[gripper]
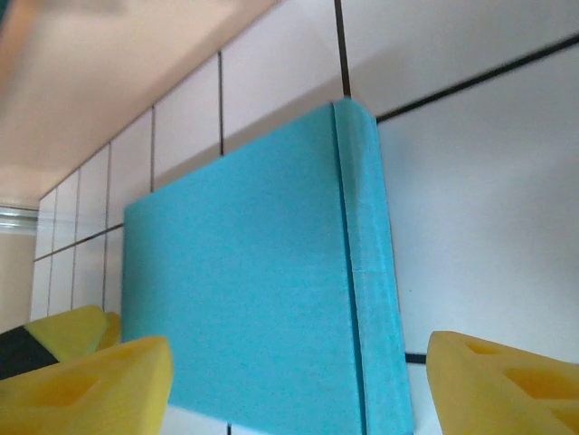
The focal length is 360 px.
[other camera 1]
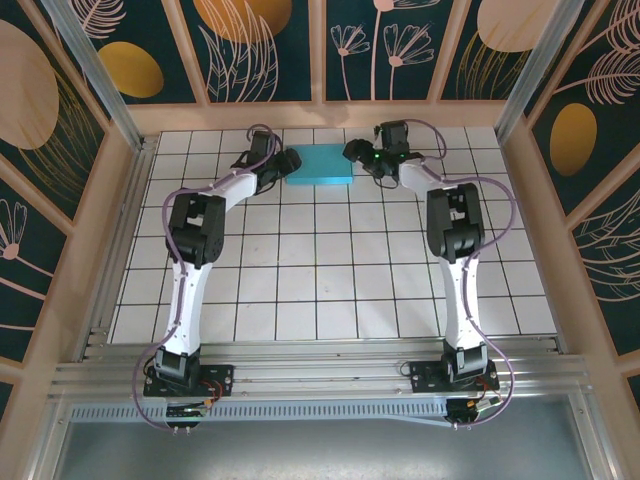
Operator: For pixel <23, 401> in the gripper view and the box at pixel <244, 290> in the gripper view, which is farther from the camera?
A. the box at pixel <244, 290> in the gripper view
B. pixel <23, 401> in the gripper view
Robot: A.
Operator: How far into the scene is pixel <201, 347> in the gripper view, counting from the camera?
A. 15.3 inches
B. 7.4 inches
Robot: B.
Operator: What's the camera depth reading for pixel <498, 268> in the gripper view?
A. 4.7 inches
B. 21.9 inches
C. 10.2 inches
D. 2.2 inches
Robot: A.
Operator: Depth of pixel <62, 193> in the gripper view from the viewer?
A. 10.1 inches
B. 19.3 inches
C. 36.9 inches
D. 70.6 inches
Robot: B.
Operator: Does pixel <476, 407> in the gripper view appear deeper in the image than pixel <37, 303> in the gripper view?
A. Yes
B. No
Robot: B.
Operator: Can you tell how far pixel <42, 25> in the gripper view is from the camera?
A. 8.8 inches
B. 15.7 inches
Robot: A.
